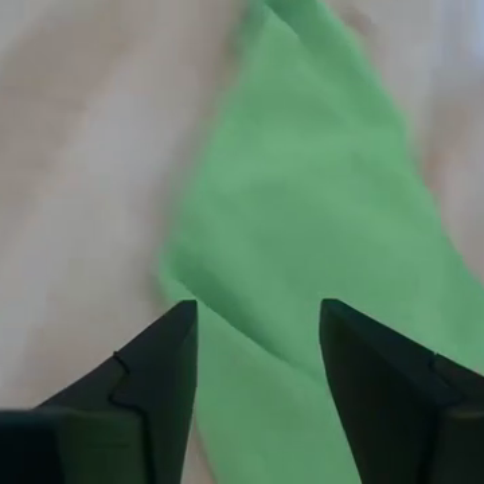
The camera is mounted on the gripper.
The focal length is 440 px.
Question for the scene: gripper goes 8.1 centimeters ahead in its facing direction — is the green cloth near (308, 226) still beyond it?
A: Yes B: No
A
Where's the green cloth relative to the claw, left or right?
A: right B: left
A
